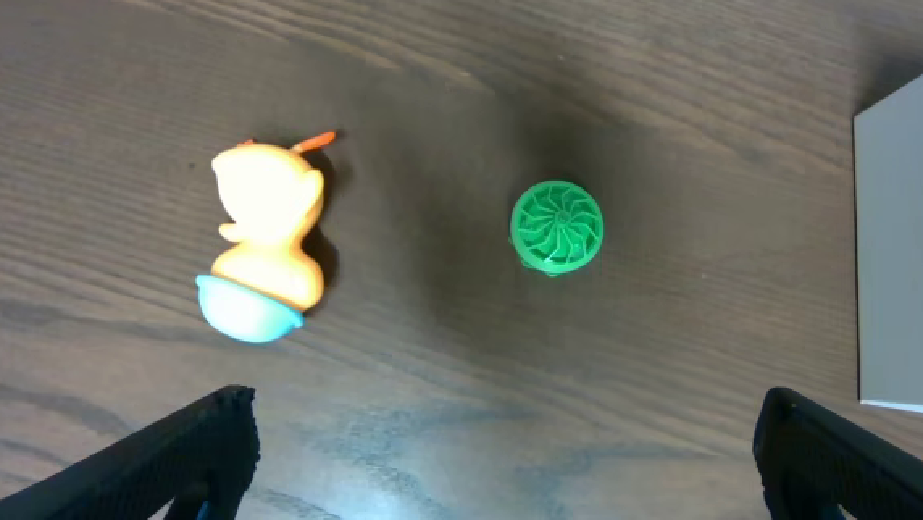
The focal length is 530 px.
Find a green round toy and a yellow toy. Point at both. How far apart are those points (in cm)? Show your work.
Green round toy: at (554, 218), depth ≈ 28.6 cm
Yellow toy: at (260, 288), depth ≈ 25.1 cm
Difference across the image ≈ 14.8 cm
Depth difference = 28.6 − 25.1 = 3.5 cm
Distance = √(difference across the image² + depth difference²) = √(14.8² + 3.5²) = 15.2 cm
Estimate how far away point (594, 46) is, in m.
0.35
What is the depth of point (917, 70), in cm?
36.5
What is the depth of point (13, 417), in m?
0.27
